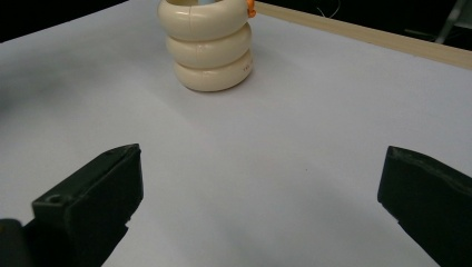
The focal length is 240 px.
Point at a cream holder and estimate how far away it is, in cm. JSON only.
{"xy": [207, 29], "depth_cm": 23.9}
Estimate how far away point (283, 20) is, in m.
0.422
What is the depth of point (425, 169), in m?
0.067
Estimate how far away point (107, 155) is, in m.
0.080
